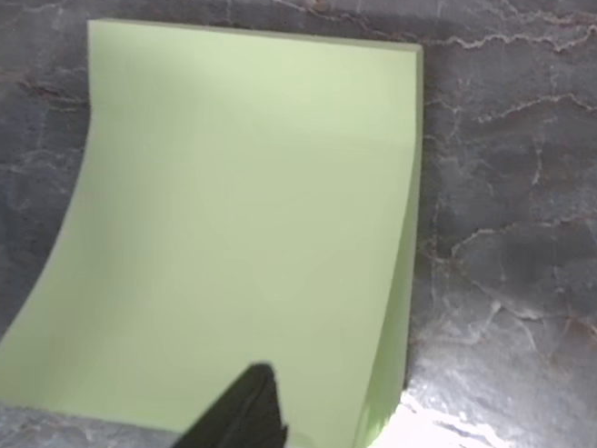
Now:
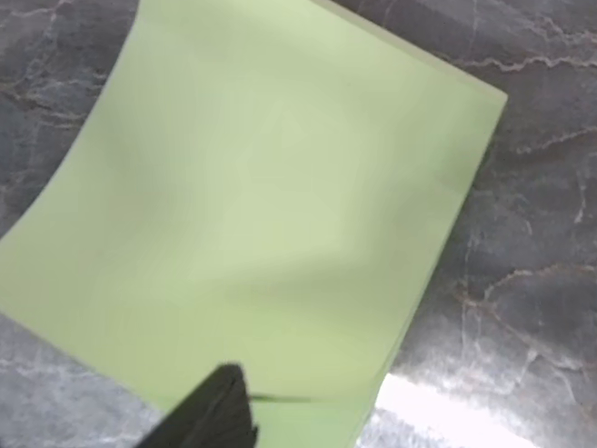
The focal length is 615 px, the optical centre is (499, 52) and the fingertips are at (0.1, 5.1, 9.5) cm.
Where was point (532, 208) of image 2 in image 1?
[494, 172]
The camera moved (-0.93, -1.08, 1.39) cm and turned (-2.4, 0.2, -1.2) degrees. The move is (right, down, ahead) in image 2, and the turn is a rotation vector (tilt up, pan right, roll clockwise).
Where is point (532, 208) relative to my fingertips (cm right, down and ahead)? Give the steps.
In image 1: (494, 172)
Lens distortion: small
Corrected for the turn = (494, 172) rotated by (2.4, -0.2, 1.2) degrees = (490, 145)
Disparity in y = 145 − 208 = -63 px
Pixels from centre = 145 − 52 = 93 px
Depth = (focal length × move down − pixels from centre × move ahead) ÷ disparity = (615 × (-1.08) − 93 × 1.39) ÷ (-63) = (-664.2 − 129.27) ÷ (-63) = -793.47 ÷ (-63) = 12.6 cm
Right of the camera ≈ 0.7 cm
Down from the camera ≈ 3.0 cm
From the fingertips = (right, down, depth) − fingertips = (0.7, 3.0, 12.6) − (0.1, 5.1, 9.5) = (0.6, -2.1, 3.1) cm
Is that point where the fingertips would close? no
